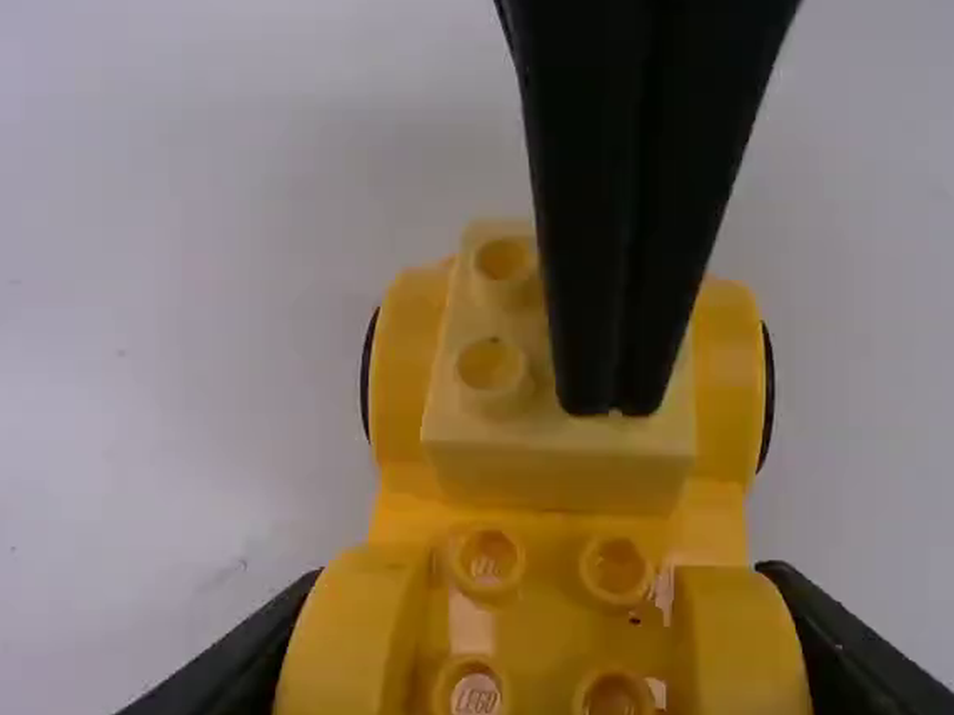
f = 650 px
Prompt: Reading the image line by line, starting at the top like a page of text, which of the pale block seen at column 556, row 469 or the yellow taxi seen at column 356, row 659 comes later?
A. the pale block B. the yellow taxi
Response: B

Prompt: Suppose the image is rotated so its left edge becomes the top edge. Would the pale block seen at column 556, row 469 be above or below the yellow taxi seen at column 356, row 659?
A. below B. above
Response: A

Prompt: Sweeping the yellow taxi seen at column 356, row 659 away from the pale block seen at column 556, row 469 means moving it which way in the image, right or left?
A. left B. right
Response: A

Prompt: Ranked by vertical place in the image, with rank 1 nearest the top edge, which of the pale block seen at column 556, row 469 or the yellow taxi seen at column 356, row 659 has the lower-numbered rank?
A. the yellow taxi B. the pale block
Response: B

